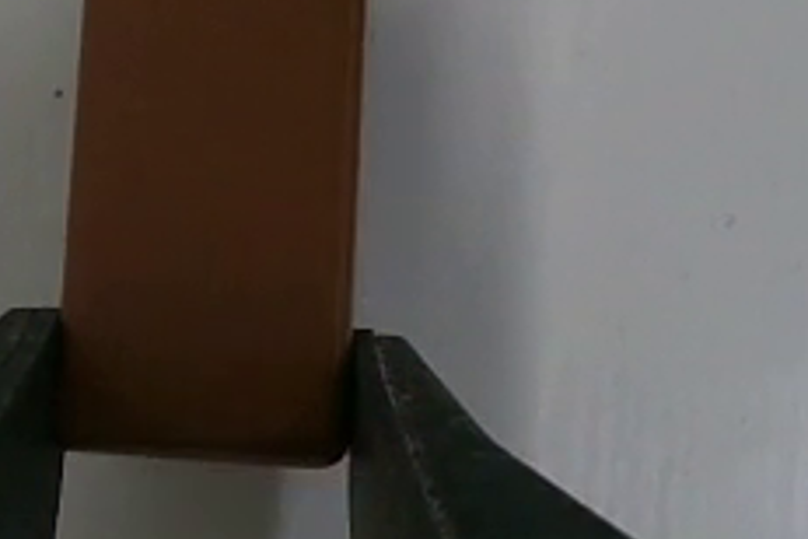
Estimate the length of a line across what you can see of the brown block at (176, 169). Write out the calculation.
True size ≈ 2.9 cm
Edges: (73, 164), (353, 178)
Size in pixels = √((353 - 73)² + (178 - 164)²) = 280 px
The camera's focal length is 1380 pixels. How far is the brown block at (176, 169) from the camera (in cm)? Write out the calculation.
Depth = focal length × true size / size in pixels = 1380 × 2.9 / 280 = 14.3 cm
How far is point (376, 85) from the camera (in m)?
0.173
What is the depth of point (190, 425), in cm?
13.8
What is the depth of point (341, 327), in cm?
13.8
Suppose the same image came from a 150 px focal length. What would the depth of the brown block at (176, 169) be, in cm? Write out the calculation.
Depth = focal length × true size / size in pixels = 150 × 2.9 / 280 = 1.6 cm
